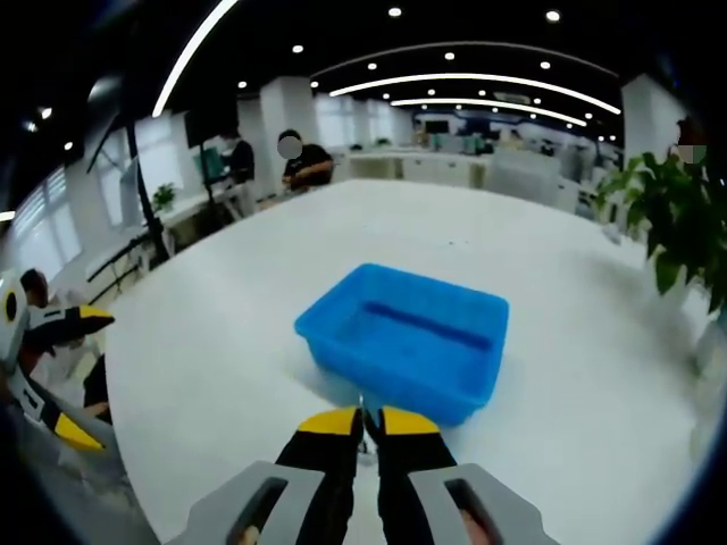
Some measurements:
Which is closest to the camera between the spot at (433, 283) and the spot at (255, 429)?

The spot at (255, 429)

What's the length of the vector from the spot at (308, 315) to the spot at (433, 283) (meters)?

Approximately 0.128 m

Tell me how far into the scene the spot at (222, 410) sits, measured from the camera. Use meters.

Approximately 0.185 m

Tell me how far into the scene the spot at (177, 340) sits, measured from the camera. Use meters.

Approximately 0.269 m

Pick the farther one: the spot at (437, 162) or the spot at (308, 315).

The spot at (437, 162)

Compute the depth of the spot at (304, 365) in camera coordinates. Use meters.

Approximately 0.234 m

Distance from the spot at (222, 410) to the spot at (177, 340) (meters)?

Approximately 0.165 m

